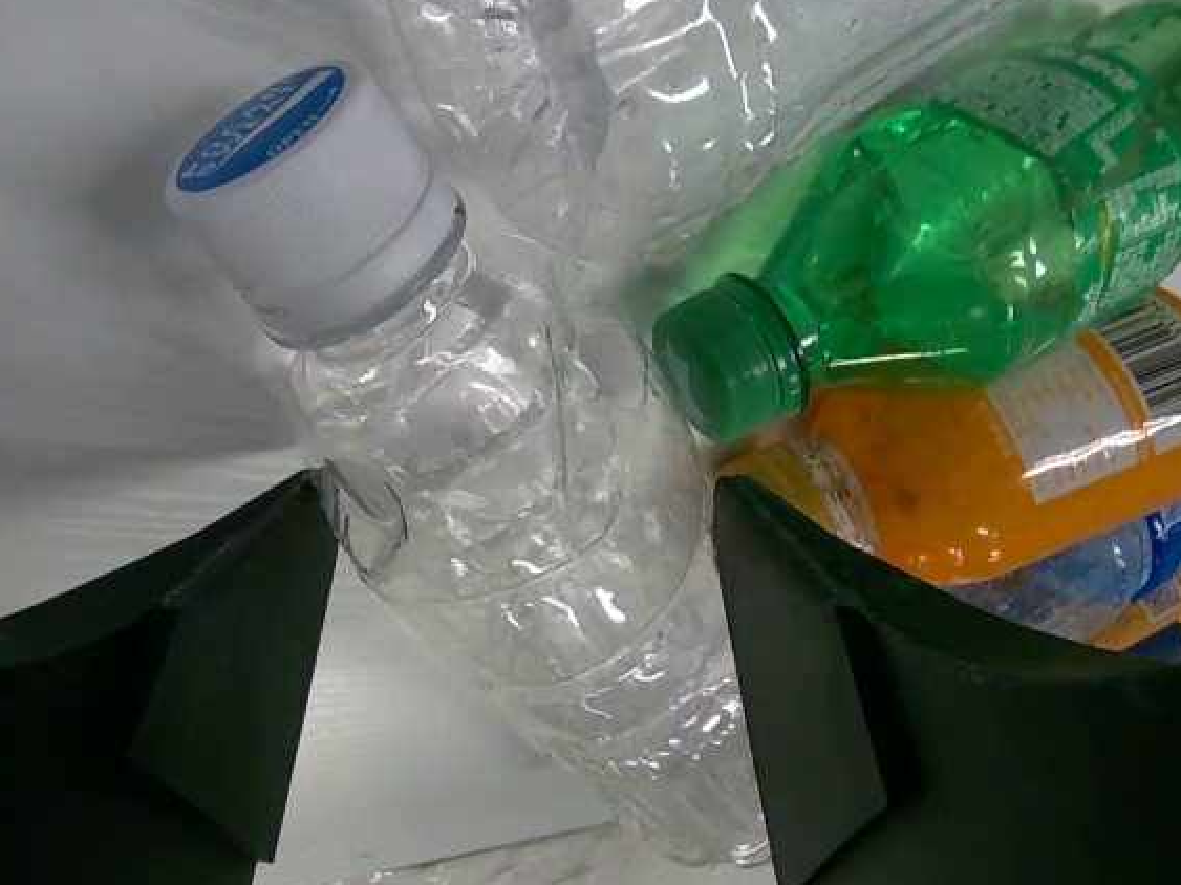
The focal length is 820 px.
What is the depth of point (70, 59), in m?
0.112
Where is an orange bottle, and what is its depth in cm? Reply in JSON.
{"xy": [968, 487], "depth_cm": 18.6}
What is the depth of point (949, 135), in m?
0.159
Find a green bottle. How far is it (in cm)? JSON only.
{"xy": [1010, 208], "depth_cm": 15.2}
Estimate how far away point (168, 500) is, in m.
0.151
